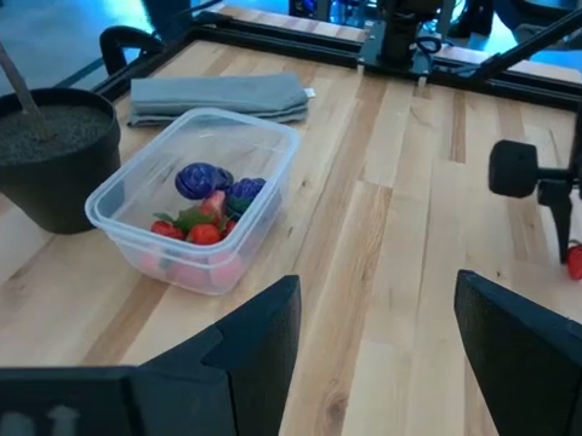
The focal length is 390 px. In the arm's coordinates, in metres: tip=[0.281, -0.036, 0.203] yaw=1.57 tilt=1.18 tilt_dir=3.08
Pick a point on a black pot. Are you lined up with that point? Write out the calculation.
Black pot: pixel (49, 185)
Spot straight below the gripper: below the image
Offset right in the image ≈ -0.234 m
Offset up in the image ≈ 0.188 m
Image right, in the arm's axes = (cos(yaw), sin(yaw)) = (cos(1.57), sin(1.57)) = (0.001, 1.000)
Image up, in the arm's axes = (-sin(yaw), cos(yaw)) = (-1.000, 0.001)
Move = offset right × image right + offset up × image up = -0.234 × (0.001, 1.000) + 0.188 × (-1.000, 0.001) = (-0.188, -0.234) m
Target = tip + move = (0.281, -0.036) + (-0.188, -0.234) = (0.093, -0.270) m
Length of the move = √((-0.188)² + (-0.234)²) = 0.300 m
Lined up (within 0.02 m)? 0.300 ≥ 0.02, so no
